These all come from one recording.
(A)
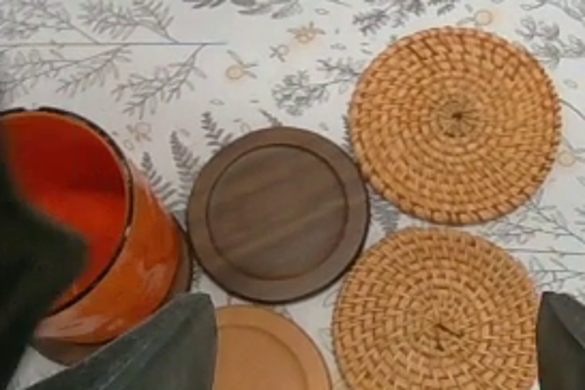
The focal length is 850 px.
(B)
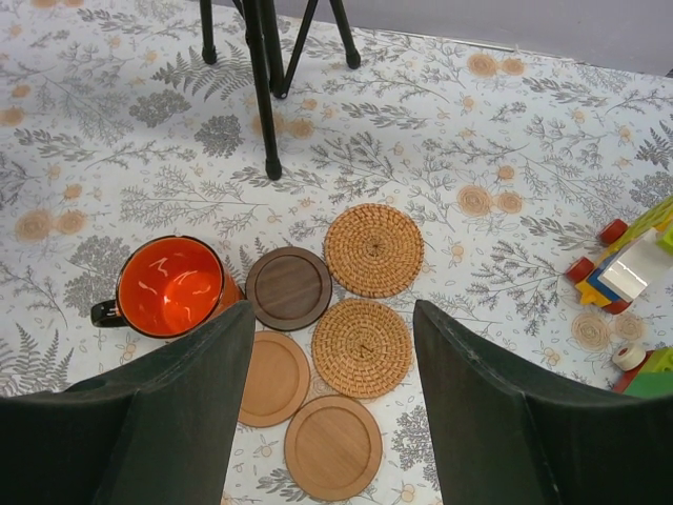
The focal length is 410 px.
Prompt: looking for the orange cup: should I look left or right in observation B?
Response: left

